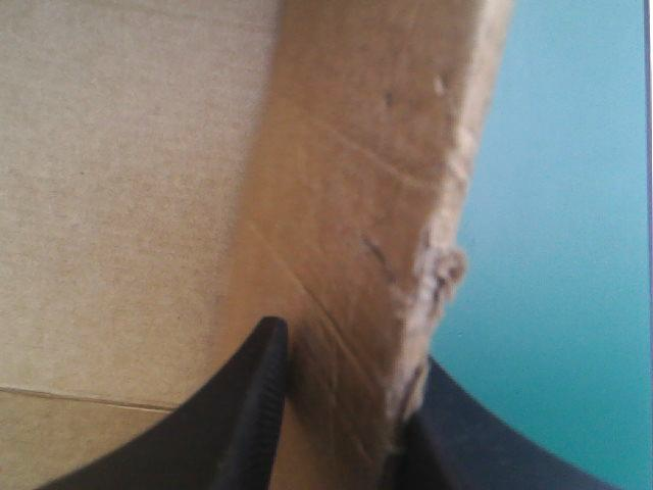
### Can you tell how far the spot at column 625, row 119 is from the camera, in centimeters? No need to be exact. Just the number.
19

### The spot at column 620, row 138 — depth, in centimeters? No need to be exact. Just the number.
19

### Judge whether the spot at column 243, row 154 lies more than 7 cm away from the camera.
yes

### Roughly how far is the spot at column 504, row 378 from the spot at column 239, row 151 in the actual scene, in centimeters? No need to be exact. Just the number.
14

